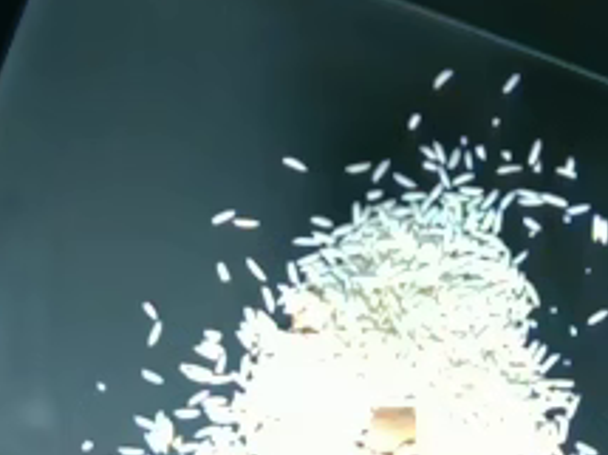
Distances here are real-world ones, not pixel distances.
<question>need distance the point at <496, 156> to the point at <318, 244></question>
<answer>I'd say 5.4 cm.</answer>
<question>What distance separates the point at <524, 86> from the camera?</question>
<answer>Approximately 25.1 cm.</answer>
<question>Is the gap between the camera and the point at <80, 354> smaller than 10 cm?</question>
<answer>no</answer>
